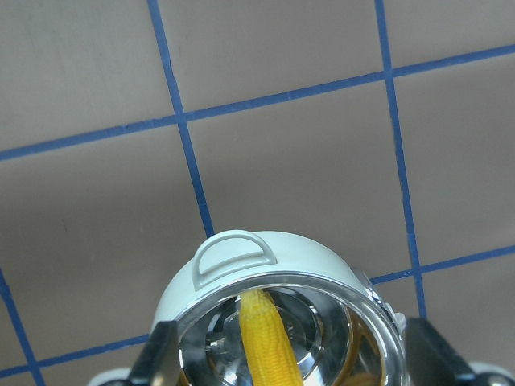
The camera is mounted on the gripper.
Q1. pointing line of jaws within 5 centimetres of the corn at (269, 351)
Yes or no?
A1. no

